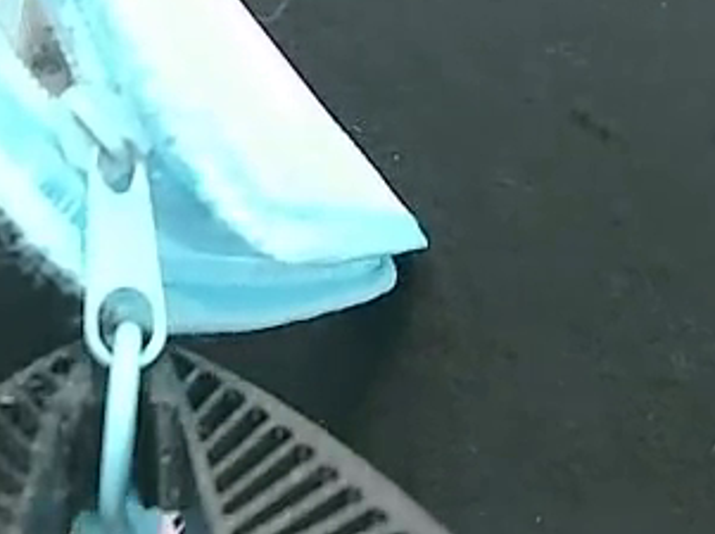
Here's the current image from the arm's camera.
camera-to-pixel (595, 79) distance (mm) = 395
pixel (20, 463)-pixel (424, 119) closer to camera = pixel (20, 463)
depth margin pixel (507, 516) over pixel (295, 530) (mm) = 180
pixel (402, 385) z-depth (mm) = 288
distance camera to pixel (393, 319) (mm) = 298
